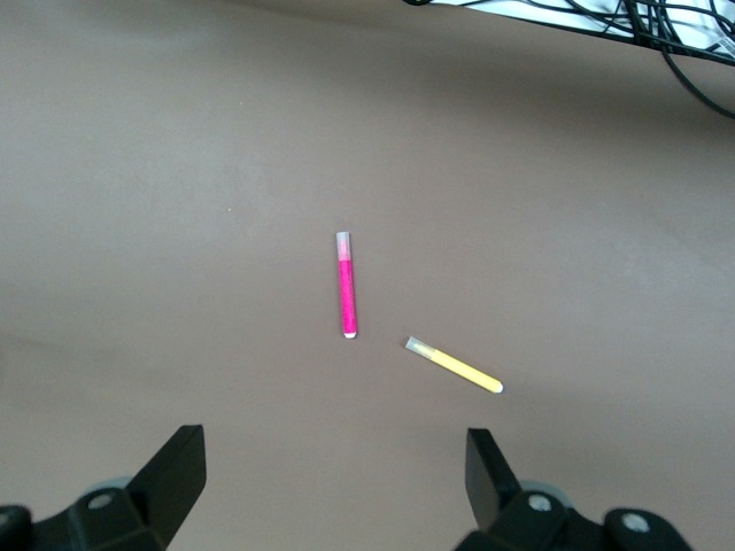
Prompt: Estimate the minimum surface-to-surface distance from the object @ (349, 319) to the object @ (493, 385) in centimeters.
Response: 6.3 centimetres

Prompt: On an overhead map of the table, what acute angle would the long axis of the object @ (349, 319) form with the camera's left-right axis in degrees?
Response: 85 deg

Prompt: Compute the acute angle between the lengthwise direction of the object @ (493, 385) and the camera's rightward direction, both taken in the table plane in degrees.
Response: 27 deg

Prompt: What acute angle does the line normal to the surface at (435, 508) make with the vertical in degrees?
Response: 0 deg

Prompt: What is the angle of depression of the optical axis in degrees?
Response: 88 deg

